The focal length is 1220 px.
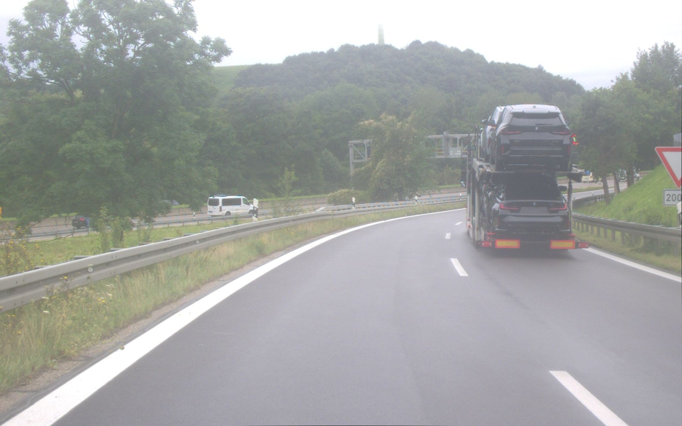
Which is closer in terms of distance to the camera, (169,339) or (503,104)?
(169,339)

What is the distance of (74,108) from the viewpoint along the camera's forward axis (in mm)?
54840

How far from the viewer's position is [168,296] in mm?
16182

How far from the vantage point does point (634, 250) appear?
33.2 meters

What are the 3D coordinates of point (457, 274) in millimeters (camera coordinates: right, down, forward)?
(2295, 1259, 23572)

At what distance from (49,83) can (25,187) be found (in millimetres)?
5740

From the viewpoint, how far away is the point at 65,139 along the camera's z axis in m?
51.9

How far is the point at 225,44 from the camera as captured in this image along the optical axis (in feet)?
171

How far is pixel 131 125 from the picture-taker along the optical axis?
54.5m

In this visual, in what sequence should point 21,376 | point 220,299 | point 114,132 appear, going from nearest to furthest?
point 21,376
point 220,299
point 114,132

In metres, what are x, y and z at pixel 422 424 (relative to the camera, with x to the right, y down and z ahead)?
(0.57, 1.44, 8.19)

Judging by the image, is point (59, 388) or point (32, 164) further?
point (32, 164)

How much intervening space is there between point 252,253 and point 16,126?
30117 mm

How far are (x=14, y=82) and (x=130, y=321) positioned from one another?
40.0m

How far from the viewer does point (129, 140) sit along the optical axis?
52322 millimetres

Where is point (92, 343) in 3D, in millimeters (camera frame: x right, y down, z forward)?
(-2327, 1262, 11502)

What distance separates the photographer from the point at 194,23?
54754 millimetres

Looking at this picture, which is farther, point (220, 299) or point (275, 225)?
point (275, 225)

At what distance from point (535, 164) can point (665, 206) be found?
435 centimetres

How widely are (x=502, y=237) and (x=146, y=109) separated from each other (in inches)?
1148

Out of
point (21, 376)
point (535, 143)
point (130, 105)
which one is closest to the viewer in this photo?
point (21, 376)

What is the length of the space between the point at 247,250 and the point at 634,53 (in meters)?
11.2

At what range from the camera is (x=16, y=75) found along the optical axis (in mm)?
51624
